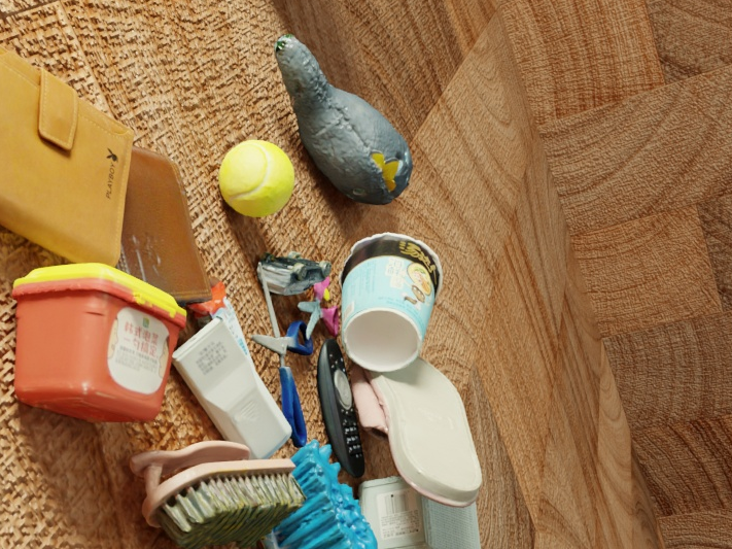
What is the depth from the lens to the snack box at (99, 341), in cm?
55.5
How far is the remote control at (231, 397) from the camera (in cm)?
71.8
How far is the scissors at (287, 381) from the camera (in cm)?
82.6
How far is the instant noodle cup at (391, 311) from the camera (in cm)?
95.6
